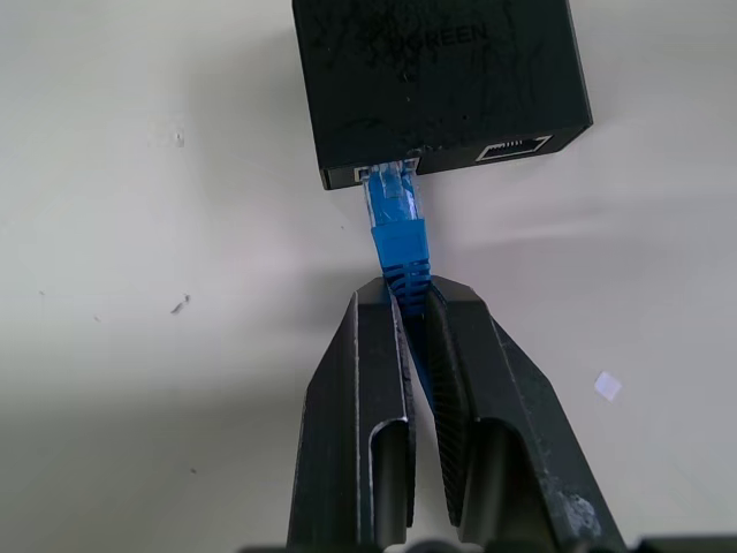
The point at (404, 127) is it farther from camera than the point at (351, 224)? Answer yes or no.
No.
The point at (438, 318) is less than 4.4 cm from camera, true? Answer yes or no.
No.
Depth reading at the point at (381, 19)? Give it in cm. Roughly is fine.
8 cm.
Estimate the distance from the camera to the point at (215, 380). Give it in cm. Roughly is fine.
10 cm.
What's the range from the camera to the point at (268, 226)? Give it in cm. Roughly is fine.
11 cm.
